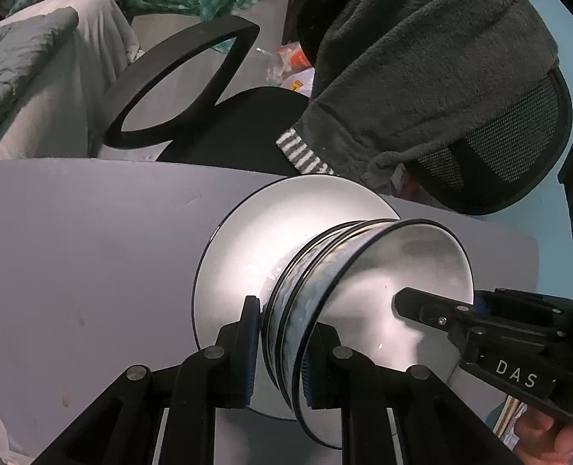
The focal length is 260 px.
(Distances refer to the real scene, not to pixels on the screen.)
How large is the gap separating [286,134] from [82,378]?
0.454 m

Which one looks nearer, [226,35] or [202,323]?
[202,323]

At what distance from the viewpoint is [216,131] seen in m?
0.402

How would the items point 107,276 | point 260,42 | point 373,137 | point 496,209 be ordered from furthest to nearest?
point 260,42 → point 373,137 → point 496,209 → point 107,276

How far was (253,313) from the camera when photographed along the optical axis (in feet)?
0.347

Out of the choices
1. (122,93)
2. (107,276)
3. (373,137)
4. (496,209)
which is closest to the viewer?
(107,276)

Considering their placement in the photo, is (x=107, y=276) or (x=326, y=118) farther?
(x=326, y=118)

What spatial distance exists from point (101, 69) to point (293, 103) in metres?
0.699

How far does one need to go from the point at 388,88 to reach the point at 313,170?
0.192m

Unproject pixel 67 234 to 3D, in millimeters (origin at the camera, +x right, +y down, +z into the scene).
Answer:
(-179, 0, 154)

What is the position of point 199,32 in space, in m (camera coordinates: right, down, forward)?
(-0.114, -0.272, 0.254)

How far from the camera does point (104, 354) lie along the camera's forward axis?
0.157 meters

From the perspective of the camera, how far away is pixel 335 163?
0.446 m

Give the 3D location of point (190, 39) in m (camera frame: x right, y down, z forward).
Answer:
(-0.122, -0.256, 0.249)

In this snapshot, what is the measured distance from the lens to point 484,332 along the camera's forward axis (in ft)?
0.241

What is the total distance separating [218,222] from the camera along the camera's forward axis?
19.1 cm

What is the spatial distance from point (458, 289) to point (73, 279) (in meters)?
0.271

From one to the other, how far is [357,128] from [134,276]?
1.338 ft

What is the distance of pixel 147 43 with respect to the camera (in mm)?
775

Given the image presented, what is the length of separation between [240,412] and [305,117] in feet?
1.475

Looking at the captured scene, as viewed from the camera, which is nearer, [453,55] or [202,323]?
[202,323]

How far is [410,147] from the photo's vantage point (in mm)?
387

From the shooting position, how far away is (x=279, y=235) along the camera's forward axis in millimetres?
159
